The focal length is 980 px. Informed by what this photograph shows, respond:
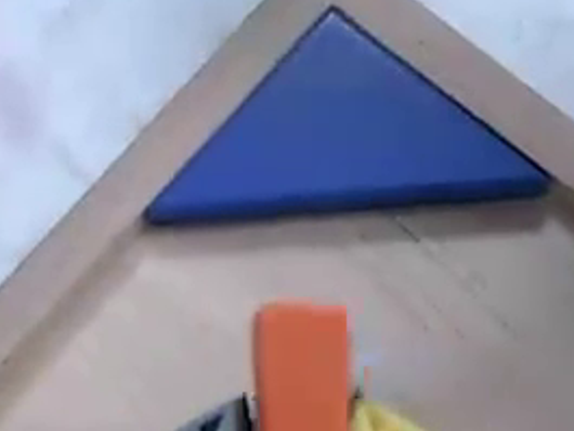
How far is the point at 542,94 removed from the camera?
0.572 ft

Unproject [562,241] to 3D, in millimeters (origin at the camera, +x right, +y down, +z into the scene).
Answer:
(47, 4, 166)

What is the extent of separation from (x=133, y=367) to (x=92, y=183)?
1.37 inches

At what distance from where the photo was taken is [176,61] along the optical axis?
0.18 metres

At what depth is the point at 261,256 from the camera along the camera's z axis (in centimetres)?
17.1

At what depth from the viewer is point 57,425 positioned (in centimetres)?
16.8

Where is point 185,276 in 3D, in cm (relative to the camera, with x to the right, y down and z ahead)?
(-1.8, 1.1, 17.2)

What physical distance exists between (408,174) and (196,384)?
51 mm

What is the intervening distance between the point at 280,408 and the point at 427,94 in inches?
2.94

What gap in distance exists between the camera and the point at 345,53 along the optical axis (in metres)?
0.17

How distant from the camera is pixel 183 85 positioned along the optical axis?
0.18m

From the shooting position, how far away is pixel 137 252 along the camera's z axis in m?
0.17

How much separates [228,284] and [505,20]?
6.9 centimetres

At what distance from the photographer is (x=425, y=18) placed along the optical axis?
0.17 m

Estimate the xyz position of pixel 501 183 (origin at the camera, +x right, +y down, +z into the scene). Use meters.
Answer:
(0.036, -0.005, 0.163)

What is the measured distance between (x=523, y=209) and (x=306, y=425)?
0.07 meters

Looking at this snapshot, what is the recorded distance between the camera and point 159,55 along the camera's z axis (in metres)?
0.18
